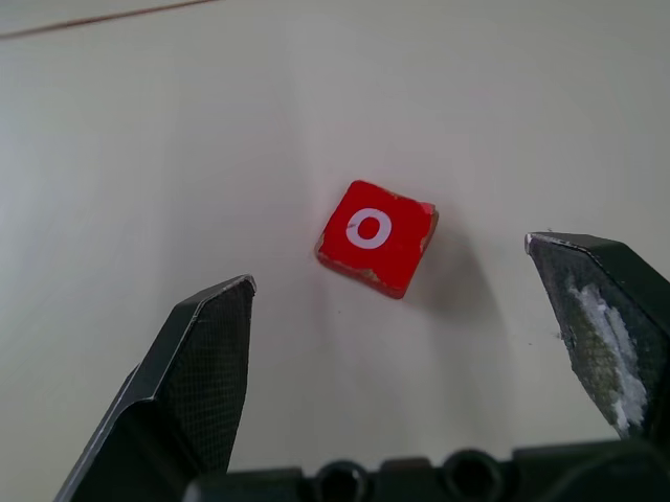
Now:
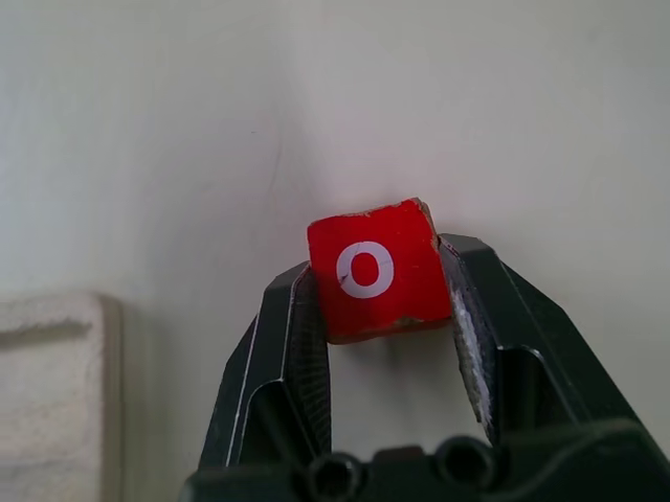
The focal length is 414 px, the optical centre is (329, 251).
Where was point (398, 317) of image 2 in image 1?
moved
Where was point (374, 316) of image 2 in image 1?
moved
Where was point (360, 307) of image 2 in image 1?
moved
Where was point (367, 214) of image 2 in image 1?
moved
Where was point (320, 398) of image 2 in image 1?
on the gripper
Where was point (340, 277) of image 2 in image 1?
moved
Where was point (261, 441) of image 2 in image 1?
on the gripper
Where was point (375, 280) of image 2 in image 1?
moved
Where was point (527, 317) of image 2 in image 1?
on the gripper
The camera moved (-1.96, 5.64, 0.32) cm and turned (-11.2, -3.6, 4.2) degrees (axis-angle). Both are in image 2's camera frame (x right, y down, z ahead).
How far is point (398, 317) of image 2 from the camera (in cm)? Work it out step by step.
Same point in image 1: it moved, so can't triangulate
Depth: about 9.5 cm
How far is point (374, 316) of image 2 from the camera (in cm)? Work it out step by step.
Same point in image 1: it moved, so can't triangulate
Depth: about 9.6 cm
